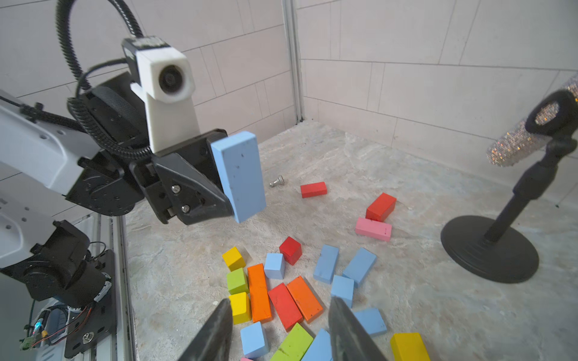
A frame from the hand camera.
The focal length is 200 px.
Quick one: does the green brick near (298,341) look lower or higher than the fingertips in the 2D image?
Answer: In the 2D image, the green brick near (298,341) appears lower than the fingertips.
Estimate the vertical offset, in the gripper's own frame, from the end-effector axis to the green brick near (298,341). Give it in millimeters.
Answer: For the arm to point straight at the green brick near (298,341), its up/down shift in the end effector's frame is 208 millimeters down.
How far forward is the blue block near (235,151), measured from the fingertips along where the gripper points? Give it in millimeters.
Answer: About 72 millimeters.
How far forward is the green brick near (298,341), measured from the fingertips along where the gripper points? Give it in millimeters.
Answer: About 99 millimeters.
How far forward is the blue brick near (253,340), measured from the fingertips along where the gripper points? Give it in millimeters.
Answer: About 98 millimeters.
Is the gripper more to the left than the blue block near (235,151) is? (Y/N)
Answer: N
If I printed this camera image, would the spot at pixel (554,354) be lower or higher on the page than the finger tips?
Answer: The spot at pixel (554,354) is lower in the camera image.
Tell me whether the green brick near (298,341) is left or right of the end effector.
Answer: Right, I think.
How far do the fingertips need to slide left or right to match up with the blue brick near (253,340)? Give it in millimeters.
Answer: For the blue brick near (253,340): 38 millimeters to the left.
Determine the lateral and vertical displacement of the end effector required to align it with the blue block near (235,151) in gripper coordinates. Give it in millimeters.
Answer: Aligning the claw with the blue block near (235,151) in the tool frame takes 32 millimeters to the left and 48 millimeters up.
